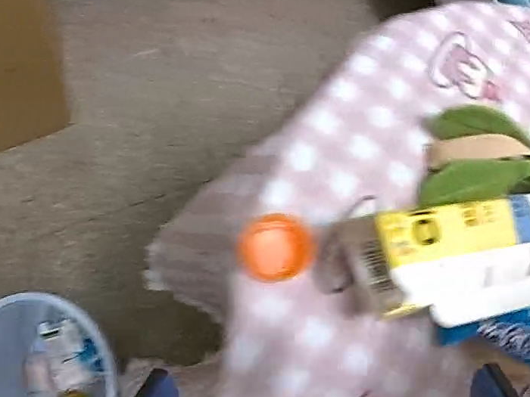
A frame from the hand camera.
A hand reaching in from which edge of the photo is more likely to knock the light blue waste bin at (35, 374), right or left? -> Left.
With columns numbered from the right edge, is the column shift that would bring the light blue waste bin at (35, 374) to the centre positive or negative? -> Negative.
